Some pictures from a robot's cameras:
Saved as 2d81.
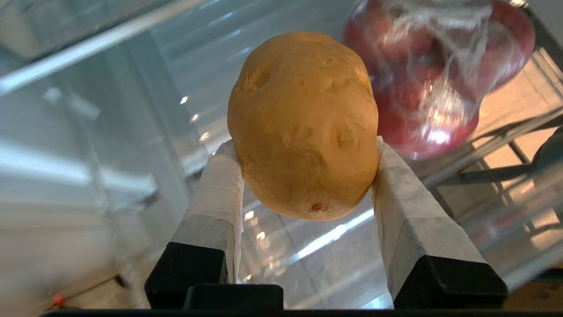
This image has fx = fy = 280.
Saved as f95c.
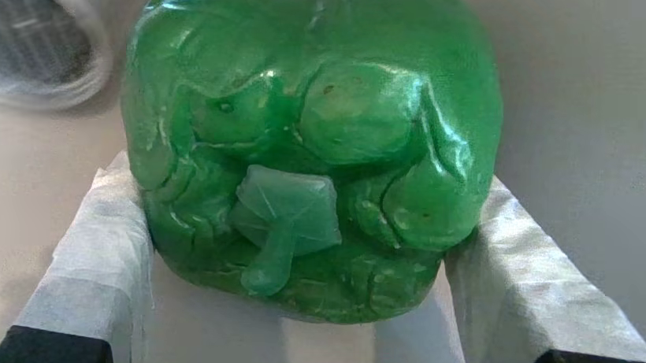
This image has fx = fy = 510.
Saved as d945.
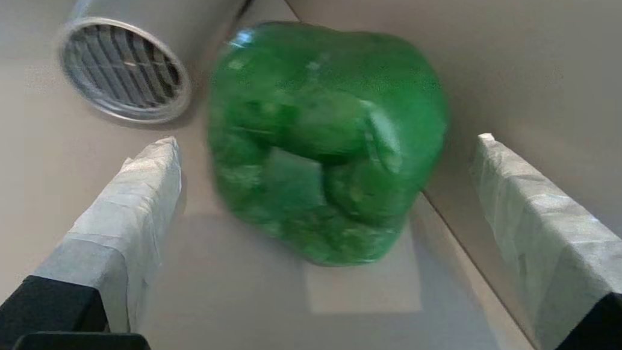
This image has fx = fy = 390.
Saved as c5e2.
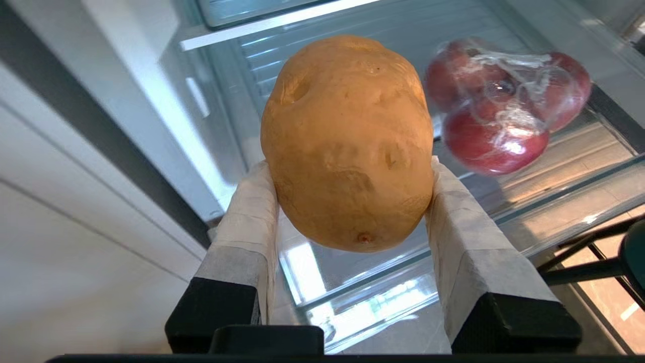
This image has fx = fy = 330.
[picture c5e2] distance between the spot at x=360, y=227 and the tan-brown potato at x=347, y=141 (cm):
3
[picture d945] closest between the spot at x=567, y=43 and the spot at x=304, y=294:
spot at x=567, y=43
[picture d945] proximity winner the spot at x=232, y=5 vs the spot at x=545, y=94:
spot at x=545, y=94
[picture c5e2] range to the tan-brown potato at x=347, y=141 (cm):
9
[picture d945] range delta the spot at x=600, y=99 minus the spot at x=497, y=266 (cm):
-5
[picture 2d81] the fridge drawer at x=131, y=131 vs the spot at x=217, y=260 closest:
spot at x=217, y=260
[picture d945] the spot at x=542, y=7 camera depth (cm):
11
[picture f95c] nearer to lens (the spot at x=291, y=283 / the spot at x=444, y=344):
spot at x=291, y=283
